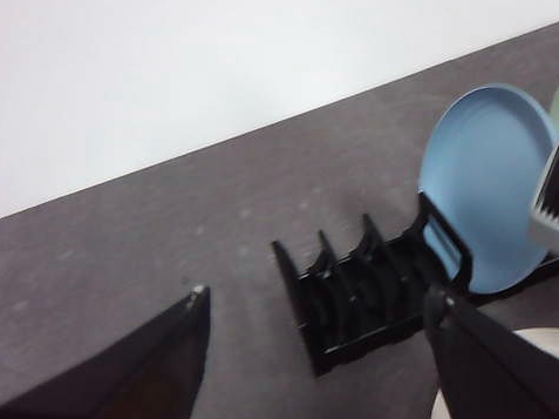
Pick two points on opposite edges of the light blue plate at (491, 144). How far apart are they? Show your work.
Actual span: about 20.1 cm
Edges: (475, 291), (496, 84)
Span in pixels = sqrt((496 - 475)^2 + (291 - 84)^2) = 208 px
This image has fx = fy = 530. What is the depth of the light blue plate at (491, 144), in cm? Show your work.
Distance from the camera = focal length * actual span / span in pixels = 530 * 20.1 / 208 = 51.2 cm
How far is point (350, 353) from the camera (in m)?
0.52
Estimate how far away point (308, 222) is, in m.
0.69
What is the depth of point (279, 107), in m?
0.88
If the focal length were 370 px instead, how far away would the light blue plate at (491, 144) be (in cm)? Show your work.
Distance from the camera = focal length * actual span / span in pixels = 370 * 20.1 / 208 = 35.8 cm
